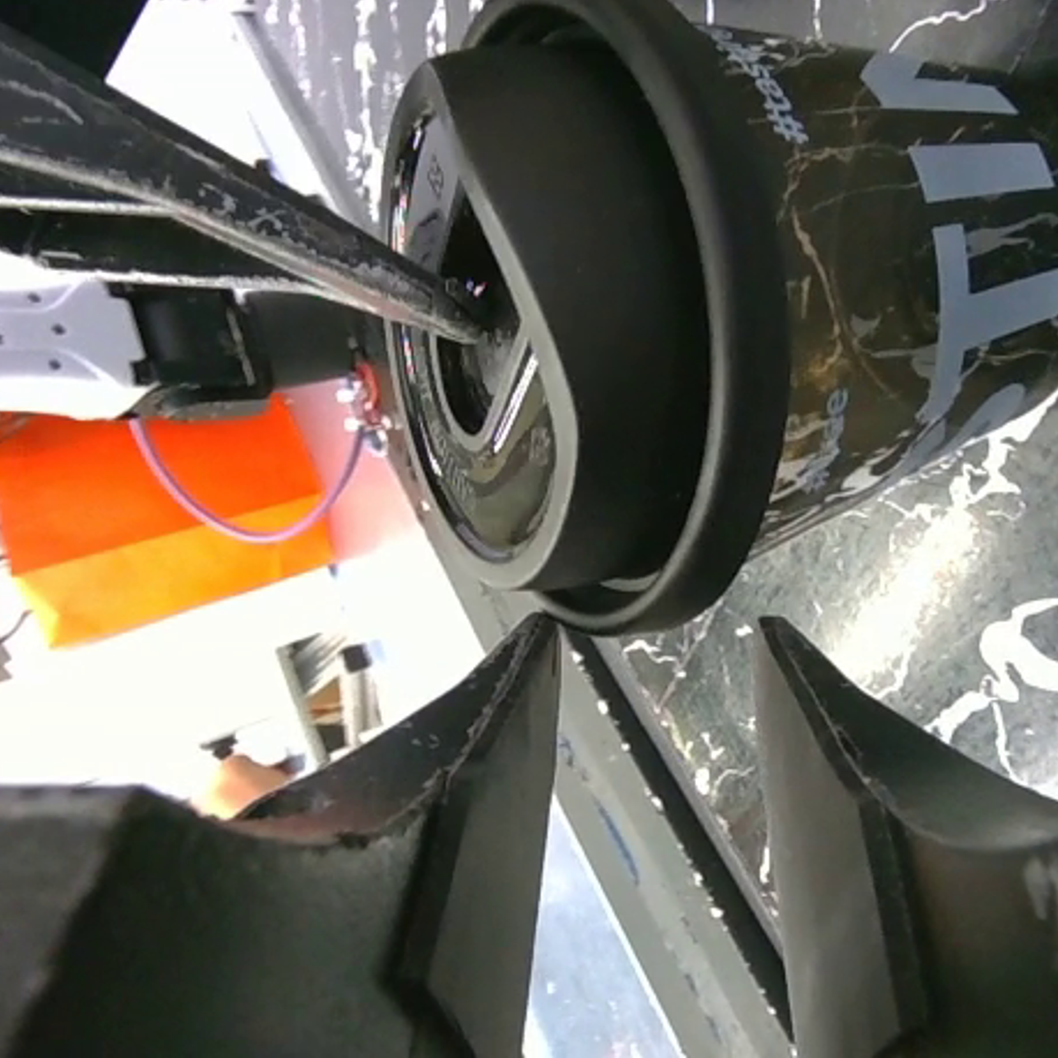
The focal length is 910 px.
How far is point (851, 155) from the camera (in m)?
0.115
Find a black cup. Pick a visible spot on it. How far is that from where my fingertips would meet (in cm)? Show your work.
Where the fingertips would meet: pixel (656, 631), depth ≈ 14.9 cm
Black cup: pixel (775, 271), depth ≈ 10.1 cm
Forward = object depth - fingertip depth = 10.1 - 14.9 = -4.8 cm
Right of the fingertips ≈ 1.4 cm
Down from the fingertips ≈ -4.6 cm
Straight-line distance = √(forward² + right² + down²) = √((-4.8)² + 1.4² + (-4.6)²) = 6.8 cm
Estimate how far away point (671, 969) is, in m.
0.424
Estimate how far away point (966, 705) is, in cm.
21.7
